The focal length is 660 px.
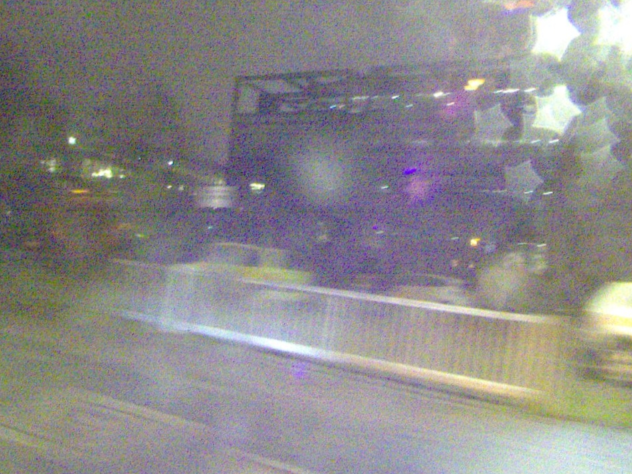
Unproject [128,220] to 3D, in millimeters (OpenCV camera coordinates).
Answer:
(-4648, -383, 16607)

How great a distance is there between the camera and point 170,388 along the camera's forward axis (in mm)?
7141

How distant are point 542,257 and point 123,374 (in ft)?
148

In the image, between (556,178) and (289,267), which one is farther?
(556,178)

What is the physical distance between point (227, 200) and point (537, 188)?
133ft

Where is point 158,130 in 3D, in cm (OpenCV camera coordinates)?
(-1283, -828, 5503)

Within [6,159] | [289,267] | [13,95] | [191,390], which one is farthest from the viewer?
[13,95]

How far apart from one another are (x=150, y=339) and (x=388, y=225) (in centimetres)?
4024

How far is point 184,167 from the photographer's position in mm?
49870

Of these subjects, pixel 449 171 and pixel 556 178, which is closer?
pixel 556 178

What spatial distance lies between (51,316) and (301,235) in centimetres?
4302

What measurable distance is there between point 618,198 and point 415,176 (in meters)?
14.2

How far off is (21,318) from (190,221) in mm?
7179

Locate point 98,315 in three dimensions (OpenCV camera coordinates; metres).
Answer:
(-3.74, 1.32, 11.42)

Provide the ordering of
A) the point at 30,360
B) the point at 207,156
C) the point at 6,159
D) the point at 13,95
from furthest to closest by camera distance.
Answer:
the point at 207,156 > the point at 13,95 > the point at 6,159 > the point at 30,360

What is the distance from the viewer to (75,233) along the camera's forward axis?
55.9ft

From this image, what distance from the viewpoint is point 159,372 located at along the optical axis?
7.98 meters

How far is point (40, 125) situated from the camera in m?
15.9

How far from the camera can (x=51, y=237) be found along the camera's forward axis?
61.2ft

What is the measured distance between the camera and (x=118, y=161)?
58887 mm

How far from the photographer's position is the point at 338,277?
16.3m

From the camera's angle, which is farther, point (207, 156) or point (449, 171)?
point (207, 156)

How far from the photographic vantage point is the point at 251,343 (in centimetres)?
1028
